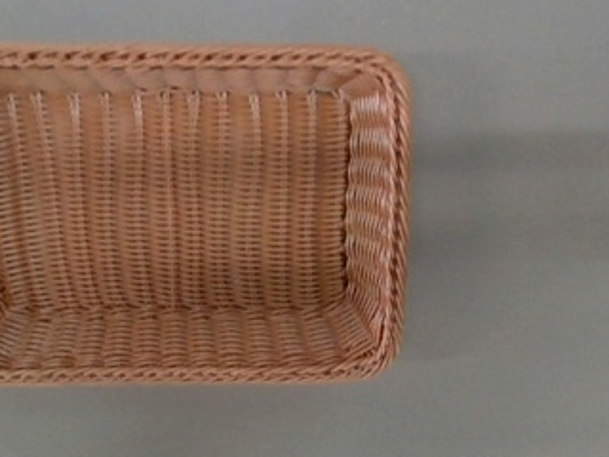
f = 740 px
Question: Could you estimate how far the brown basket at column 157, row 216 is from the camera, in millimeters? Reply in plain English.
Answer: The depth is 559mm.

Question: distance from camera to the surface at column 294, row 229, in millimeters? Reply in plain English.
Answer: It's 569mm away.

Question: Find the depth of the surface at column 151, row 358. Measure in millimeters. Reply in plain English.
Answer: Approximately 541mm.

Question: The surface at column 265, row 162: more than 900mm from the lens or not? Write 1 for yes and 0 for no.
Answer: 0

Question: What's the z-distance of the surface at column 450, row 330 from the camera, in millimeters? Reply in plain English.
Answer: The surface at column 450, row 330 sits about 605mm away.

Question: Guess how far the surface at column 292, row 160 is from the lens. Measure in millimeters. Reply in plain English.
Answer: The surface at column 292, row 160 sits about 552mm away.

